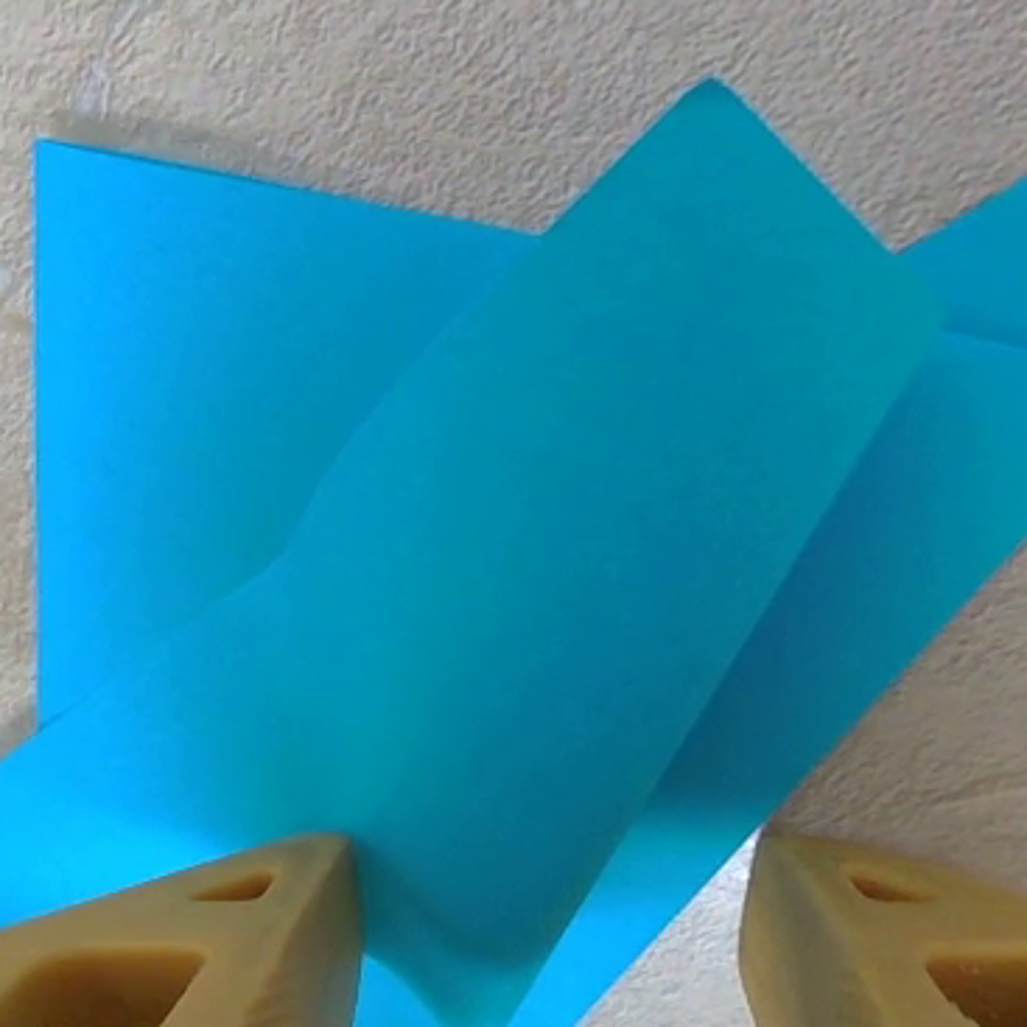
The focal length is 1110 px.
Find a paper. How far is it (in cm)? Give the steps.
Position in the image: (292, 379)
Opposite edges: (91, 152), (787, 788)
Size in pixels = √((787 − 91)² + (788 − 152)²) = 943 px
True size ≈ 7.2 cm
Distance = focal length × true size / size in pixels = 1110 × 7.2 / 943 = 8.5 cm
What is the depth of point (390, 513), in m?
0.083
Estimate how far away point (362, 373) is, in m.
0.083
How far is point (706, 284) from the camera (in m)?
0.073
